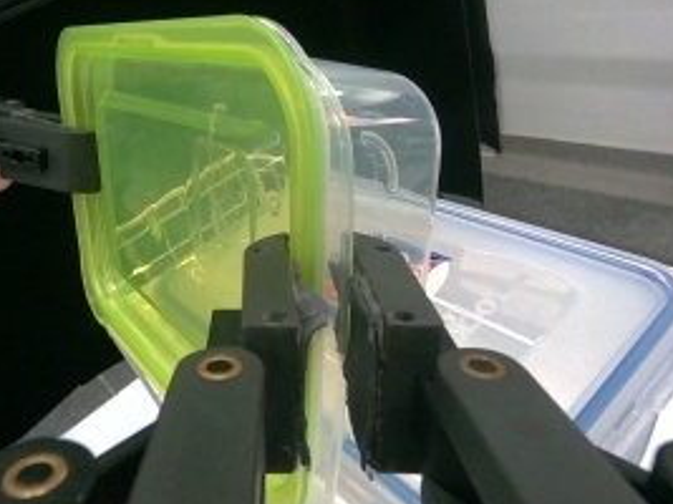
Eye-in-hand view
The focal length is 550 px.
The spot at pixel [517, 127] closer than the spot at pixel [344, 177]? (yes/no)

No.

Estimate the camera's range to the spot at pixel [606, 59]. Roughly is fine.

1.7 m.

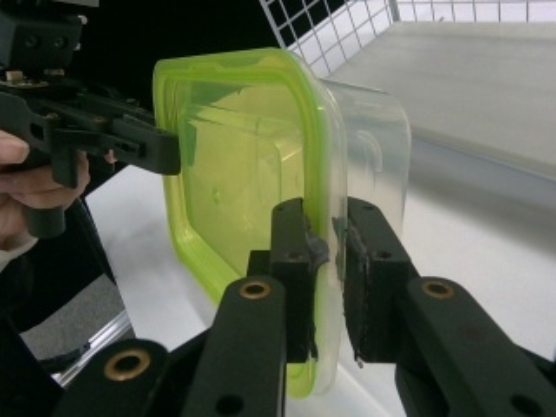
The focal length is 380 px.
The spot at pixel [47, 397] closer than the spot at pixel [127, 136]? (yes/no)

No.

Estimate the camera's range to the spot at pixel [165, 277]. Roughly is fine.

0.3 m.

